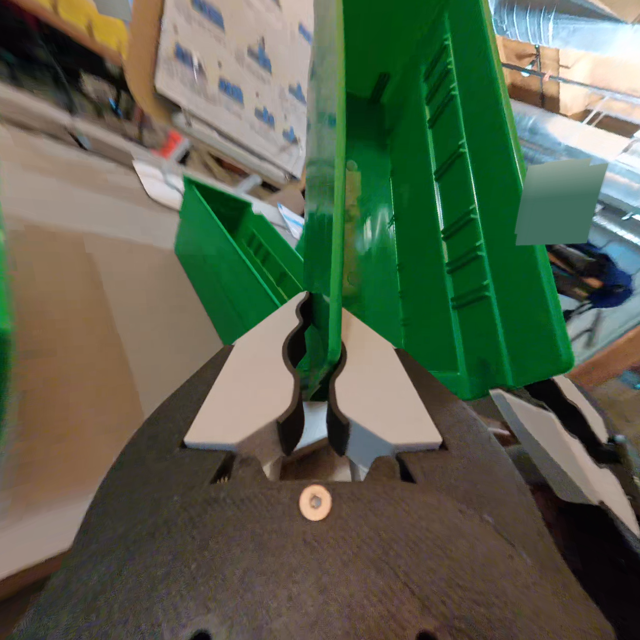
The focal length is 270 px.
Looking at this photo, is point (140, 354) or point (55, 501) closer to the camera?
point (55, 501)

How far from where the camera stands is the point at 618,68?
2975 mm

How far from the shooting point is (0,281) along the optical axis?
0.13 metres

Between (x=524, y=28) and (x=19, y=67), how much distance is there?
14.087 ft

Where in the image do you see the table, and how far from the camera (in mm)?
(86,277), 268 mm

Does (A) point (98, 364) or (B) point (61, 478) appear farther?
(A) point (98, 364)

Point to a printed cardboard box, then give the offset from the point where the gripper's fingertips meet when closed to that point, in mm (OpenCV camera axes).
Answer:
(235, 76), offset (-136, -379, 281)

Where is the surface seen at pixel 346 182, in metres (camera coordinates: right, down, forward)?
(0.023, -0.117, 0.229)

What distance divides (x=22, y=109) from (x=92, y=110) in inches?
134.38

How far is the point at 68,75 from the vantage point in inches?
99.73

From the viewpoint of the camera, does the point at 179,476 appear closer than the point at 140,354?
Yes

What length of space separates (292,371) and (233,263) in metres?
0.22

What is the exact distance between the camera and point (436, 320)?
180 millimetres

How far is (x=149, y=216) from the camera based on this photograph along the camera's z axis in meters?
0.42

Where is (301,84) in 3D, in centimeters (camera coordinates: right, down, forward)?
(-3.6, -45.4, 51.7)

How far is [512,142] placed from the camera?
0.15m

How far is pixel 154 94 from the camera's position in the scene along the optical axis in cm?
37.5

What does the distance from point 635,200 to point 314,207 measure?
5773 millimetres

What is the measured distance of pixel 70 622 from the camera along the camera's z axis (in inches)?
1.49

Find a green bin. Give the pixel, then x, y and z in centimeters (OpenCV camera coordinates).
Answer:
[433, 207], at (8.2, -8.2, 19.5)
